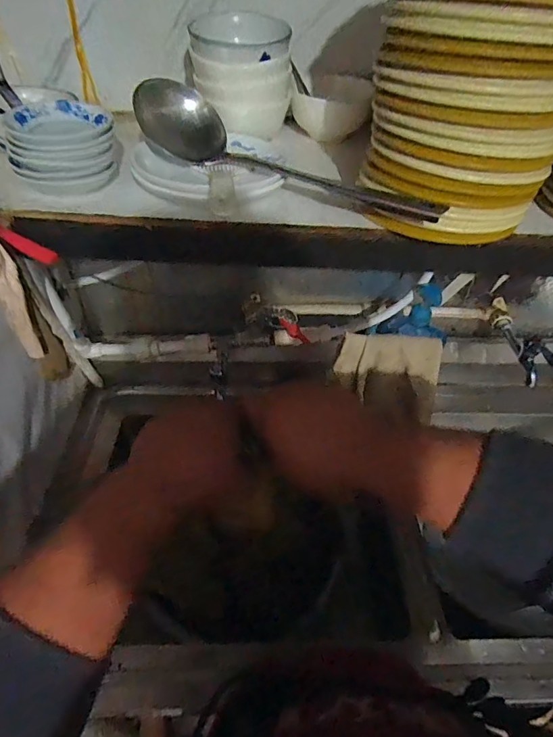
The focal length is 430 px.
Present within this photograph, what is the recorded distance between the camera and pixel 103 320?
0.856m

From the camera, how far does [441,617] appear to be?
1.977ft

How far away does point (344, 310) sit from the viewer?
847 millimetres

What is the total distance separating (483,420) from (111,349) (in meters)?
0.721

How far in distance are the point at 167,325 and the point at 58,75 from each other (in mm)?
436

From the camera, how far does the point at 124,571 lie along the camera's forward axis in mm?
767

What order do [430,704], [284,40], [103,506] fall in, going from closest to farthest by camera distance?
1. [430,704]
2. [284,40]
3. [103,506]

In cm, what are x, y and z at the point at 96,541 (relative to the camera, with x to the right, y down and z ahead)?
(-31.0, 29.7, 74.0)

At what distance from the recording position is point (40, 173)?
0.409 metres

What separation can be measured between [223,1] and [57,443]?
69.0 centimetres

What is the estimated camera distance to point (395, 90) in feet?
1.238

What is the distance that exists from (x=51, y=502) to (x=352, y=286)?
0.652 meters

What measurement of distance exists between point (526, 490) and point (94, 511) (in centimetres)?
70.8

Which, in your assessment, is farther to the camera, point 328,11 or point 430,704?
point 328,11

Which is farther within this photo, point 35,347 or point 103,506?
point 103,506

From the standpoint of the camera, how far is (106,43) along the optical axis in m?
0.541

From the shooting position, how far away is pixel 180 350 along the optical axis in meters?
0.790

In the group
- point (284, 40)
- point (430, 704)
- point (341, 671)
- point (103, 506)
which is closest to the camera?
point (430, 704)

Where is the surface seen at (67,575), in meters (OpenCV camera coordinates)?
(-0.119, 0.117, 0.244)

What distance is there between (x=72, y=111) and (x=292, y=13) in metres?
0.312

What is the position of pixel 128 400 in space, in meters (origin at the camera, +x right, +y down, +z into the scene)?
(-0.309, 0.067, 0.899)

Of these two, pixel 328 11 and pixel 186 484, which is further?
pixel 186 484

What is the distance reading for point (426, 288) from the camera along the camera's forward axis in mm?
693
